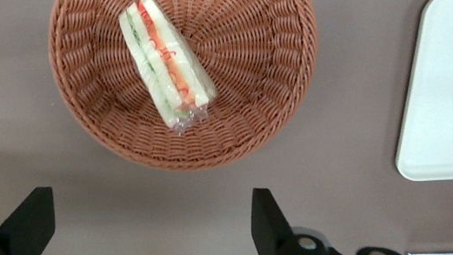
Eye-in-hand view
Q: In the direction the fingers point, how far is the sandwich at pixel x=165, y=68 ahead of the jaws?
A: 172 millimetres.
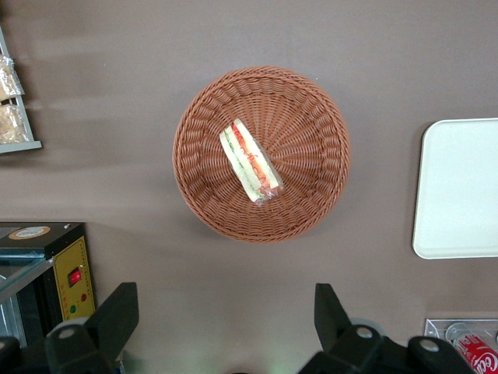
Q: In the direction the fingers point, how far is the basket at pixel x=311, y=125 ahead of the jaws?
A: 379 millimetres.
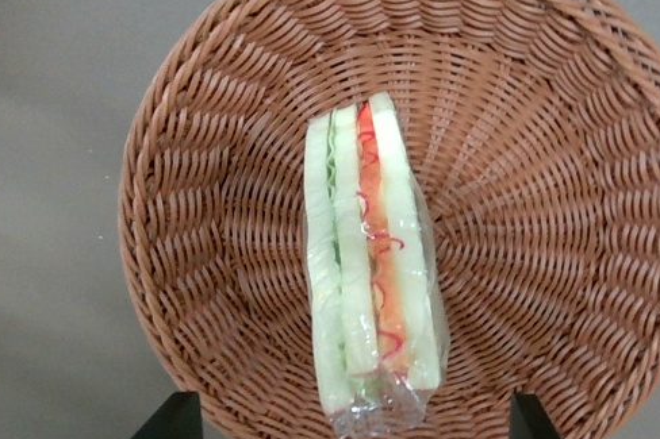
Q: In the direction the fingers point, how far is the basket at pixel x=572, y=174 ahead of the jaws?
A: 131 millimetres.
